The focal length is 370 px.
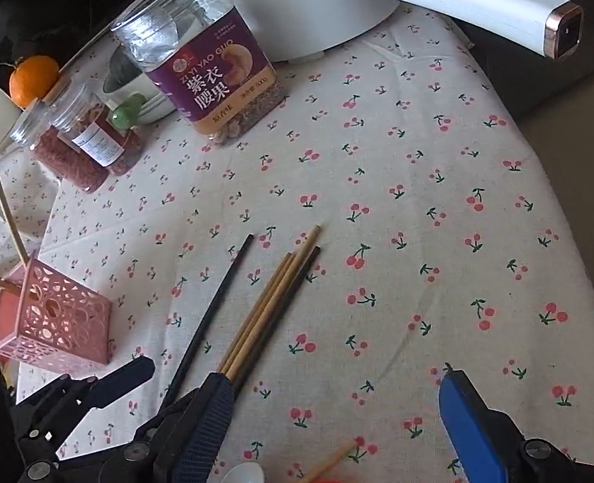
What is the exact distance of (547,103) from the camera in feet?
1.830

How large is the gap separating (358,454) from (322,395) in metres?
0.040

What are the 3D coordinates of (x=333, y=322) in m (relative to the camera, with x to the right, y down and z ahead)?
(0.022, 0.049, 0.218)

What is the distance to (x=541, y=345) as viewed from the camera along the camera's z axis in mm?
156

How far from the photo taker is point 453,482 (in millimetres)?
143

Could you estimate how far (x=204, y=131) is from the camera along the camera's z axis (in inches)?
12.88

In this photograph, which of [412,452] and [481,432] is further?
[412,452]

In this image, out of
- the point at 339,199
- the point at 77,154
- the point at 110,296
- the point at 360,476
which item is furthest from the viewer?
the point at 77,154

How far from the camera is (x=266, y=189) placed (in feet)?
0.976

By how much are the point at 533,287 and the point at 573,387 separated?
6.1 centimetres

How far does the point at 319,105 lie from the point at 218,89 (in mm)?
93

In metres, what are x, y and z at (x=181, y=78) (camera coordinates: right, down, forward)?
(-0.099, -0.137, 0.275)

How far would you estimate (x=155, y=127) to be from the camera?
0.435 meters

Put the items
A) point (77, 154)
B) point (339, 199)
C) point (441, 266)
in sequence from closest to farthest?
point (441, 266) → point (339, 199) → point (77, 154)

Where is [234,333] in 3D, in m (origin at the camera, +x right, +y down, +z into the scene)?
(-0.044, 0.063, 0.245)

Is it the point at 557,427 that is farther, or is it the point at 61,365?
the point at 61,365

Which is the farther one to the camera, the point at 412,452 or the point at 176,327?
the point at 176,327

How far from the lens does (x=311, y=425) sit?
0.631 feet

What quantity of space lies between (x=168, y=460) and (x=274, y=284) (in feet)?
0.586

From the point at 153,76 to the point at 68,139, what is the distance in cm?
17.5

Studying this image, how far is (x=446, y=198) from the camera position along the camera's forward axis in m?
0.225

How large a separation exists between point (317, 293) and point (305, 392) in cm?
6.3

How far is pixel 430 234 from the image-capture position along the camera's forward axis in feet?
0.717
